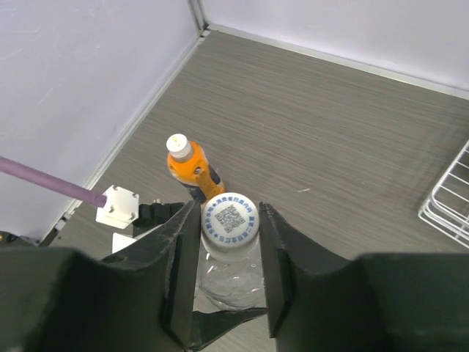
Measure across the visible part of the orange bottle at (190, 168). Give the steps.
True span ≈ 5.4 cm
Edge pixels: (175, 177), (206, 159)
Span in pixels = √((206 - 175)² + (177 - 159)²) = 36 px
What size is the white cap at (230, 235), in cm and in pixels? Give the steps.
True span ≈ 3.3 cm
Edge pixels: (230, 193), (230, 260)
Span in pixels = 260 - 193 = 67 px
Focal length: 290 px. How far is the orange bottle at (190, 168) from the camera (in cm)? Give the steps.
Depth = focal length × true span / span in pixels = 290 × 5.4 / 36 = 43.5 cm
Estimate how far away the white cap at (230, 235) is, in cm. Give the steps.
Depth = focal length × true span / span in pixels = 290 × 3.3 / 67 = 14.3 cm
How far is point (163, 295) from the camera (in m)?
0.07
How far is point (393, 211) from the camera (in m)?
0.52
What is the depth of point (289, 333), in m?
0.08
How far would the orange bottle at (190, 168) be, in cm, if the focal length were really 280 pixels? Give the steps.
Depth = focal length × true span / span in pixels = 280 × 5.4 / 36 = 42.0 cm
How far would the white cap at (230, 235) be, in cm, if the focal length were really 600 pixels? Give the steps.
Depth = focal length × true span / span in pixels = 600 × 3.3 / 67 = 29.6 cm
